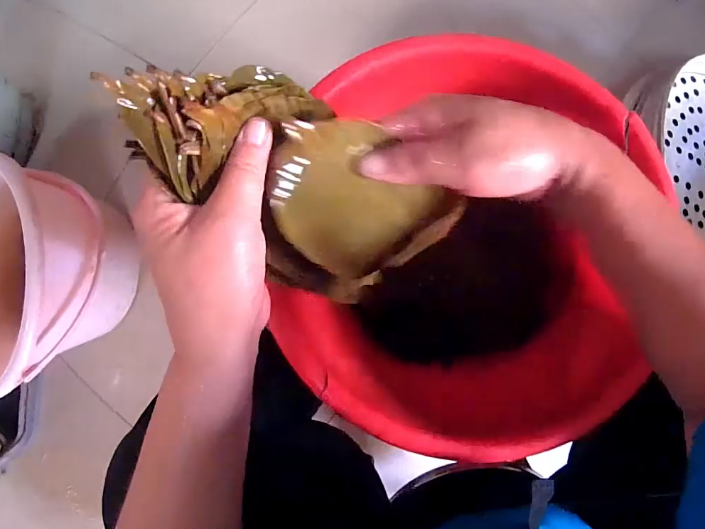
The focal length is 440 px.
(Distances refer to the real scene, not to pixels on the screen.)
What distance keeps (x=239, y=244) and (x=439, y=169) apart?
103 millimetres

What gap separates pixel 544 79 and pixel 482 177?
0.695 ft

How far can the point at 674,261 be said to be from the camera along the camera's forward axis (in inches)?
7.83

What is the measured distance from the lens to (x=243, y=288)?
197mm

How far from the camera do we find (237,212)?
191mm

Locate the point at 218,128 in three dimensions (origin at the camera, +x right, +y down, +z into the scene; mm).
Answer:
(-60, -64, 187)

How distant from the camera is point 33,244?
404 mm

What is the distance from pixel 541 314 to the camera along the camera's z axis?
537 mm

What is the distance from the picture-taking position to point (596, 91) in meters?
0.334

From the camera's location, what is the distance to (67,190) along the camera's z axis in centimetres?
54.7

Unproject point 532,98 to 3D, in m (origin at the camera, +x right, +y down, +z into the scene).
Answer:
(0.156, -0.156, 0.351)

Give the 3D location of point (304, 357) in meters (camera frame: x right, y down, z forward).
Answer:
(-0.041, 0.078, 0.363)

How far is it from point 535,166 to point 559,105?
190mm

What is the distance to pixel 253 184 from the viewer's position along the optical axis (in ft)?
0.647

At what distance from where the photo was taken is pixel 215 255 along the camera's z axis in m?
0.188
